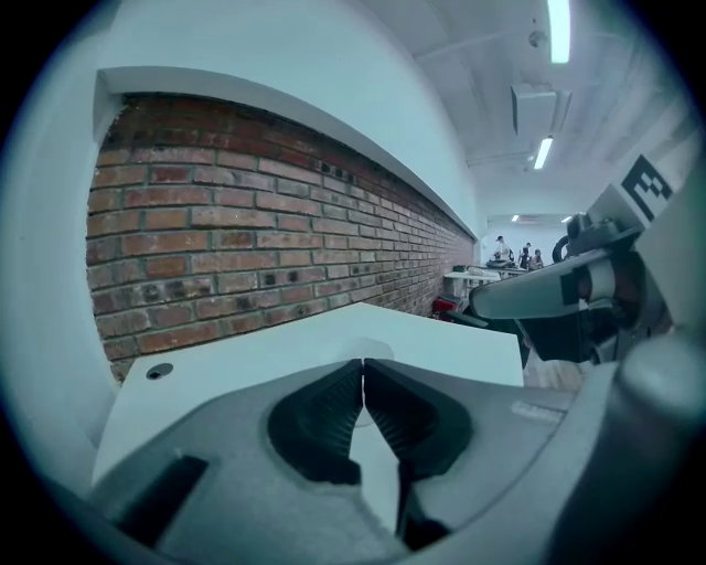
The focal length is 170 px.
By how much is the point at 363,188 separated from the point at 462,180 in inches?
83.19

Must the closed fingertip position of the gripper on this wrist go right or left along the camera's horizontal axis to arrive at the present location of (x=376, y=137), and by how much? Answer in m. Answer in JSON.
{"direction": "right", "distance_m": 0.076}

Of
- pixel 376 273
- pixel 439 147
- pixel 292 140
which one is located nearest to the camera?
pixel 292 140

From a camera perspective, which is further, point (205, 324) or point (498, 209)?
point (498, 209)

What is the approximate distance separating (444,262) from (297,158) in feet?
5.663

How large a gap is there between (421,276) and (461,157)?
2373 mm

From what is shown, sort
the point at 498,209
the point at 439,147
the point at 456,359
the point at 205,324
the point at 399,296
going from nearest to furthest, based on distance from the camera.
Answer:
1. the point at 456,359
2. the point at 205,324
3. the point at 399,296
4. the point at 439,147
5. the point at 498,209

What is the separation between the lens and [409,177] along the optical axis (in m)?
0.847

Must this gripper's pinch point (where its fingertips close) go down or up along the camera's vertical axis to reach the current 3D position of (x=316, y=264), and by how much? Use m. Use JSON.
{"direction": "up", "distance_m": 0.121}

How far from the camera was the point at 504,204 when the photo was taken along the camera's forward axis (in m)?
2.964

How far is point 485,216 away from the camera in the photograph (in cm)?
339.5

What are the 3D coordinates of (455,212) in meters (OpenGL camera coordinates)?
(1.022, 0.732, -1.503)

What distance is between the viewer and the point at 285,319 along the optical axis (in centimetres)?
51.4

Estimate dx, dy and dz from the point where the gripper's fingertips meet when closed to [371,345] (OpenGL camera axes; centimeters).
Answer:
(1.5, -4.1, -13.0)

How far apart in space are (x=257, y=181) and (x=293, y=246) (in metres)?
0.230

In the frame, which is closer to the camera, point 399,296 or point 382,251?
point 382,251

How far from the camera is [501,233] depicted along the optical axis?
3.437 m

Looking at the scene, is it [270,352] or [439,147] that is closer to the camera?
[270,352]

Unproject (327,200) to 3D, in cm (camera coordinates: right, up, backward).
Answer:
(-11.0, 31.6, -59.1)

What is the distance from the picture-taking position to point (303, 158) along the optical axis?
0.496 m

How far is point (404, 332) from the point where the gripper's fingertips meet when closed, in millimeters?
371

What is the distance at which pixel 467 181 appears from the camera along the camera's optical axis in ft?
7.273

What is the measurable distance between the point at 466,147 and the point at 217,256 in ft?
13.237

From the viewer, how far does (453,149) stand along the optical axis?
1621 millimetres

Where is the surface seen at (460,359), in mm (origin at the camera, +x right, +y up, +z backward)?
(221, -161, -301)

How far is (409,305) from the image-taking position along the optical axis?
115.1cm

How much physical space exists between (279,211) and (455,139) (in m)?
2.788
